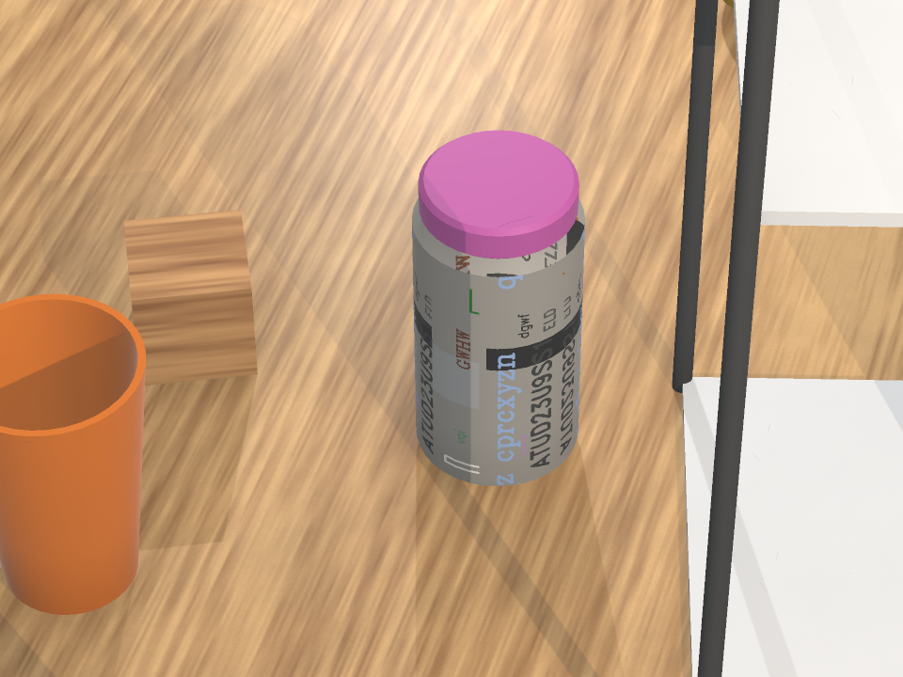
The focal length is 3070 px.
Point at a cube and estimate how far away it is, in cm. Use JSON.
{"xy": [192, 296], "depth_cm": 124.2}
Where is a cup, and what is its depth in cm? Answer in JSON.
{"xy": [73, 467], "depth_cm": 111.6}
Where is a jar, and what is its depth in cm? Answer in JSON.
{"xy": [498, 307], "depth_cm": 115.5}
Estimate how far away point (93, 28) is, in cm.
144.6
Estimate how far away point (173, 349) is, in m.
1.261
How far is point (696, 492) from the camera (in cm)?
122.0
